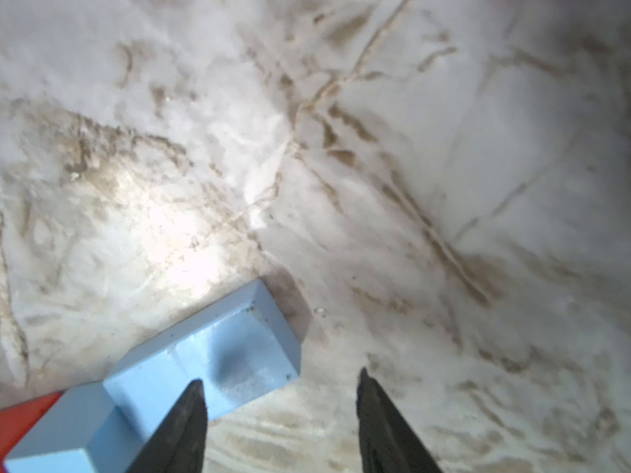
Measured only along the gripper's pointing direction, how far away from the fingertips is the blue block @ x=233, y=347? Something like 10 mm.
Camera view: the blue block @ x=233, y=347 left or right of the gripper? Hmm, left.
